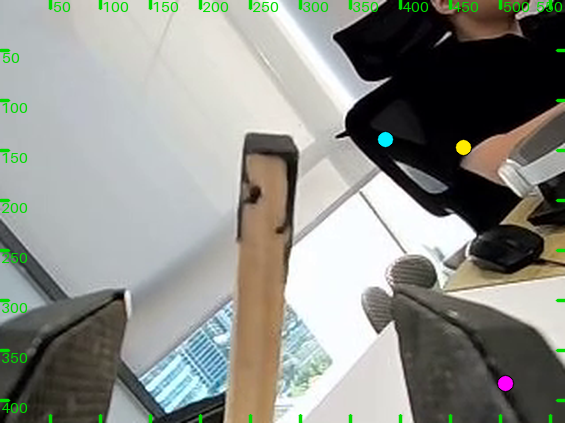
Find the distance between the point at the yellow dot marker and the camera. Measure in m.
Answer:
Looks like 1.100 m.
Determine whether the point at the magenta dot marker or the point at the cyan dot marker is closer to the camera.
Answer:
I'd say the point at the magenta dot marker.
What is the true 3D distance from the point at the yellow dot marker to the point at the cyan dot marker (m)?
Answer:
They're about 0.169 m apart.
